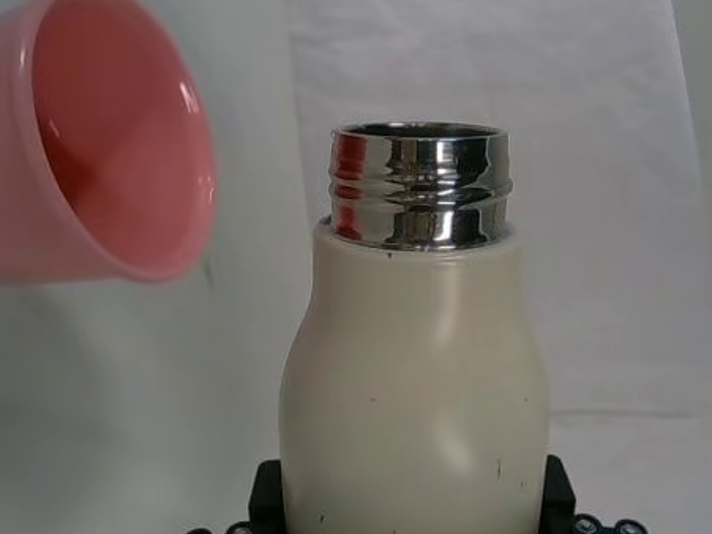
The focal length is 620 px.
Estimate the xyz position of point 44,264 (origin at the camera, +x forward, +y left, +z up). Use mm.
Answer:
(135, 66, 0)

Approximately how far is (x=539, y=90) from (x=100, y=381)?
1.344 feet

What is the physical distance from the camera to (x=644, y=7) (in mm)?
489

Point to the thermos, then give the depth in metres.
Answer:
(417,409), 0.127 metres

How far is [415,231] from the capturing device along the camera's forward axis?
4.90 inches

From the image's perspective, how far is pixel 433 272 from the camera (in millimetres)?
124

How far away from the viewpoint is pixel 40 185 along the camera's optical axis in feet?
0.383

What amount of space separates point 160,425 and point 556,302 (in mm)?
332

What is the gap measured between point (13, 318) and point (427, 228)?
0.153 metres

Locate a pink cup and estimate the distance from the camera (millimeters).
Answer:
[63, 139], 177 millimeters

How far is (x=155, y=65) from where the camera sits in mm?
163

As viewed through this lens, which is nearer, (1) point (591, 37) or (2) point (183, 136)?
(2) point (183, 136)

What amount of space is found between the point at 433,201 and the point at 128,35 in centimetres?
8.8

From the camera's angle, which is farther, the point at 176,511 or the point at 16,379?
the point at 176,511

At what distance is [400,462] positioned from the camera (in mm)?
129

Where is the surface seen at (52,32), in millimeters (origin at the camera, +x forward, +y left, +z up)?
(142, 67, 52)

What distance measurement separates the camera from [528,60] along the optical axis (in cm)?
51.0

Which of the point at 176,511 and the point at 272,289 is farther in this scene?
the point at 272,289

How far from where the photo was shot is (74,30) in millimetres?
146
